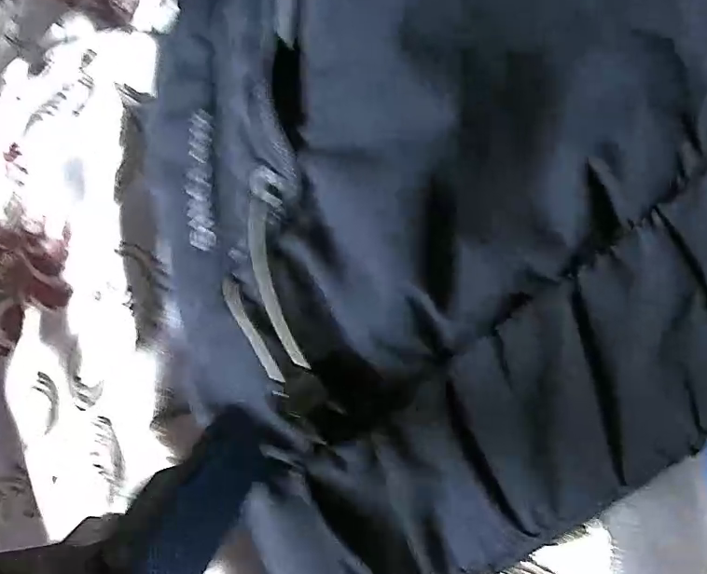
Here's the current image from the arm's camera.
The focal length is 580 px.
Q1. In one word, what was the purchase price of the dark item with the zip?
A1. Unknown.

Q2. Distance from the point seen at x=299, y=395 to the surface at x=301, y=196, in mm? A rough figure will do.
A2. about 46 mm

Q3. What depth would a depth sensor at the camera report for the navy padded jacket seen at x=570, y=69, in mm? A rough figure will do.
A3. about 103 mm

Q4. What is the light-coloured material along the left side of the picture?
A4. It is a pale fabric with a printed pattern that includes some dark red areas.

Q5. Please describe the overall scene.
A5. A dark blue-grey fabric item, which resembles a jacket or a bag, fills most of the view and has a zip with a pale pull and a gathered lower section. Behind it on the left is a brightly lit, pale patterned fabric with dark red areas. A dark blue object reaches in from the lower left and touches the edge of the item.

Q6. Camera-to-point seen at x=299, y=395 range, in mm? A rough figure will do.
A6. about 127 mm

